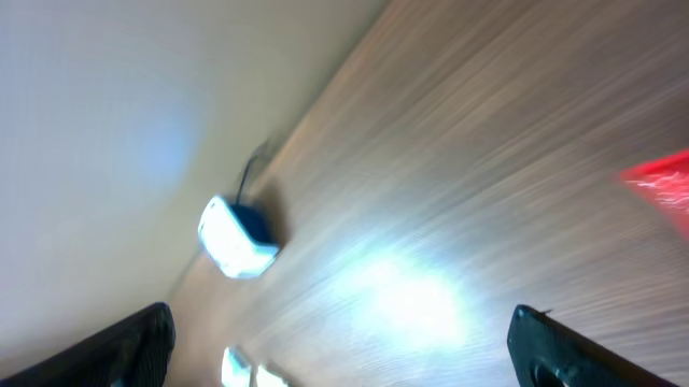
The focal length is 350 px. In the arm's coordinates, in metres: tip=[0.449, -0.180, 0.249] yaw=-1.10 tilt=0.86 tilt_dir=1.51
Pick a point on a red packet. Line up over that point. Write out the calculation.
Red packet: pixel (659, 177)
Going straight down, the gripper lands at: (570, 231)
Gap right in the image ≈ 0.051 m
Gap up in the image ≈ 0.043 m
Image right, in the arm's axes = (cos(yaw), sin(yaw)) = (cos(-1.10), sin(-1.10)) = (0.454, -0.891)
Image up, in the arm's axes = (-sin(yaw), cos(yaw)) = (0.891, 0.454)
Move = gap right × image right + gap up × image up = 0.051 × (0.454, -0.891) + 0.043 × (0.891, 0.454) = (0.061, -0.026) m
New position = tip + move = (0.449, -0.180) + (0.061, -0.026) = (0.510, -0.206) m
Distance to move = √(0.061² + (-0.026)²) = 0.066 m
Lined up before moving (within 0.02 m)? 0.066 ≥ 0.02, so no
